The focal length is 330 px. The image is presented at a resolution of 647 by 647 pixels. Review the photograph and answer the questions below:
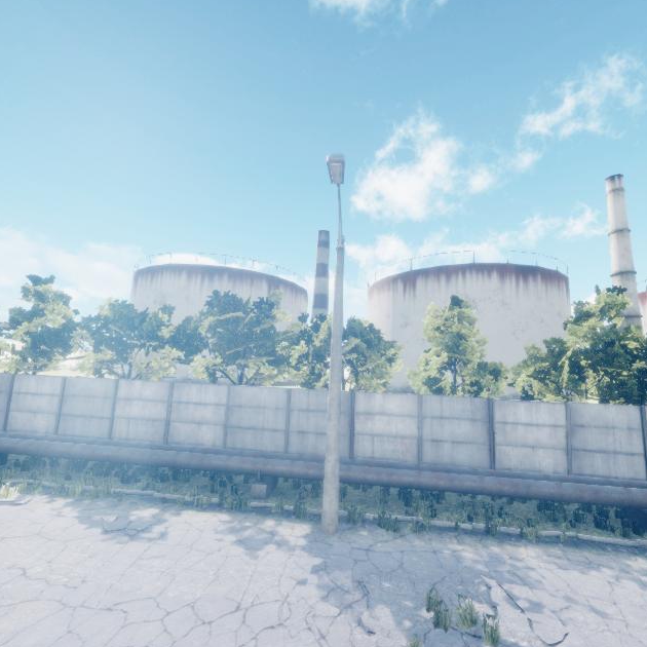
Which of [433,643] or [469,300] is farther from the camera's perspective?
[469,300]

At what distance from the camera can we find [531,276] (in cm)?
7496

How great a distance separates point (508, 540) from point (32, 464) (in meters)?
18.4

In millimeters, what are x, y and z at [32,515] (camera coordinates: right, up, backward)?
(-8579, -5654, -9748)

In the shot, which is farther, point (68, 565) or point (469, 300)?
point (469, 300)

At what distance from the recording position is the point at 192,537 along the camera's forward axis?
886 centimetres

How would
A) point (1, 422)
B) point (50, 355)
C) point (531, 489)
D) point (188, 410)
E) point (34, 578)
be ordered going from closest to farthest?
point (34, 578), point (531, 489), point (188, 410), point (1, 422), point (50, 355)

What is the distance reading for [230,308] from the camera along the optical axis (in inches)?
656

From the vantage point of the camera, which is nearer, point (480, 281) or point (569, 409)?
point (569, 409)

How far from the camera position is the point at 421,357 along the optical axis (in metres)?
16.9

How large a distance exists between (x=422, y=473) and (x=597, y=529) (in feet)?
18.1

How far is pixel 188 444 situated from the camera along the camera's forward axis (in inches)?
604

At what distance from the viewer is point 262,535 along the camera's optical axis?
9.12 meters

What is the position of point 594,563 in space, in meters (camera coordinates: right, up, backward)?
(6.94, -6.16, -8.44)

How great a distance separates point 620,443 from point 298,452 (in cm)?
1313

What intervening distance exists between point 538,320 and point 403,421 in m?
74.6

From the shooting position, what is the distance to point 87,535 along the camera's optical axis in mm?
8732

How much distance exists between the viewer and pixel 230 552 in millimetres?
8242

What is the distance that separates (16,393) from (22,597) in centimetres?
1440

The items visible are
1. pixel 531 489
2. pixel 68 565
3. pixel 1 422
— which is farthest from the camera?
pixel 1 422

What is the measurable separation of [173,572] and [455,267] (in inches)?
3148

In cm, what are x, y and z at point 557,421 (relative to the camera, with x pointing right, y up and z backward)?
(951, -400, -1336)

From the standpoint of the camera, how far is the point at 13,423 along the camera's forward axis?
16.6m
